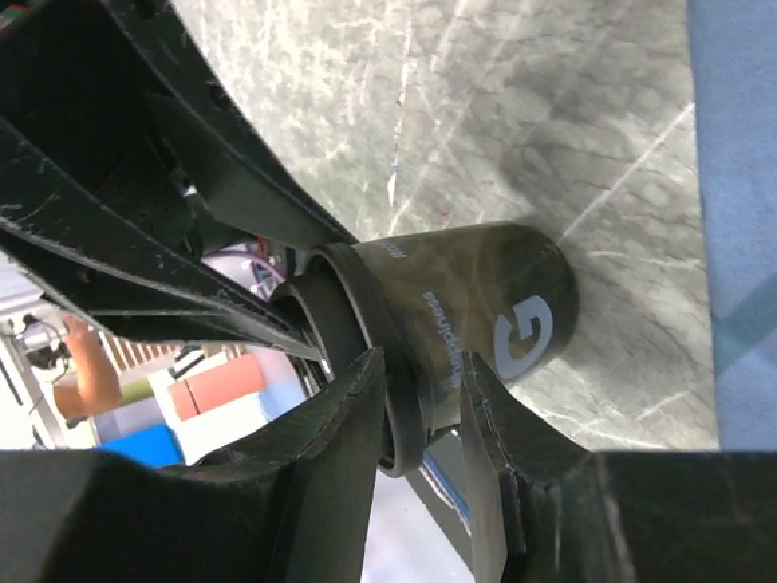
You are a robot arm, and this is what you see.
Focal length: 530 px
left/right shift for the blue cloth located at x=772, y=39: 8.5 cm right.
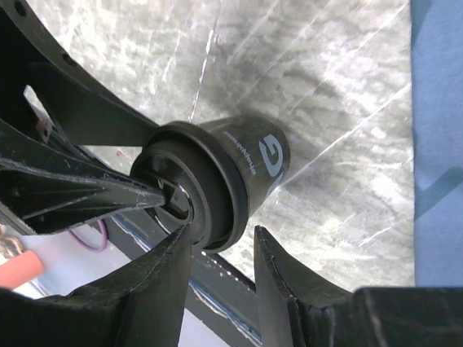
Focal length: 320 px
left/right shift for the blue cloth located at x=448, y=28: 12.0 cm right.
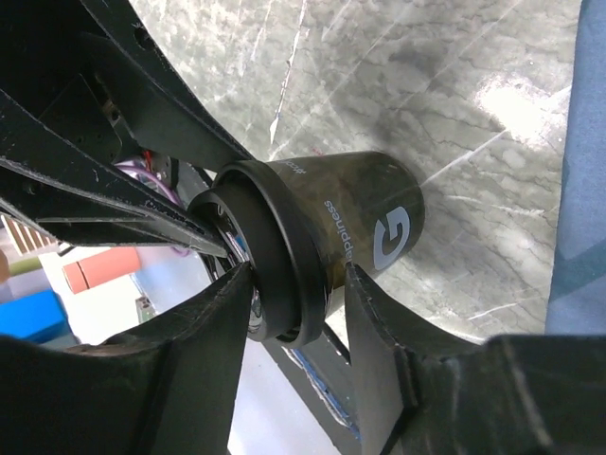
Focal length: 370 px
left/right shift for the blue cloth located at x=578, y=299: 11.2 cm right.
